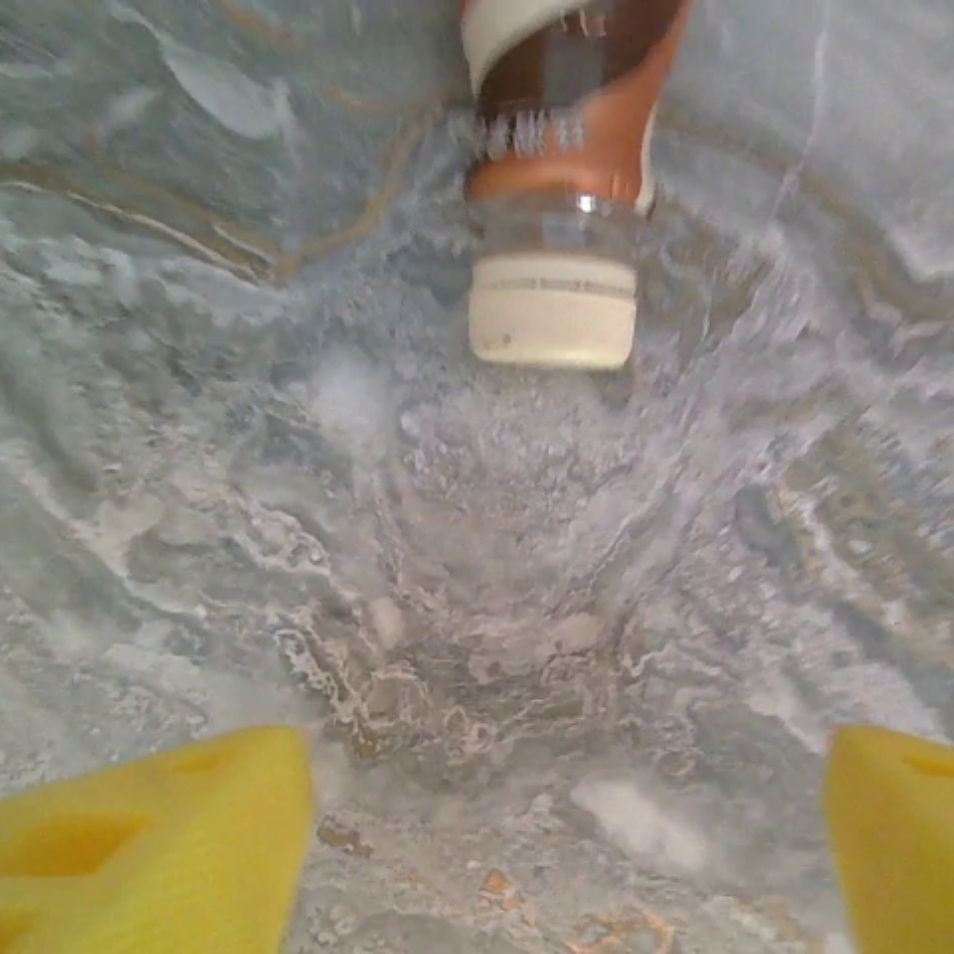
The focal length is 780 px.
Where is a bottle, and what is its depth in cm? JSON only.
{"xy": [569, 74], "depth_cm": 13.5}
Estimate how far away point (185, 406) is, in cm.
15.9
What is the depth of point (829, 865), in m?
0.17
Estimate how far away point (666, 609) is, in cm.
17.0
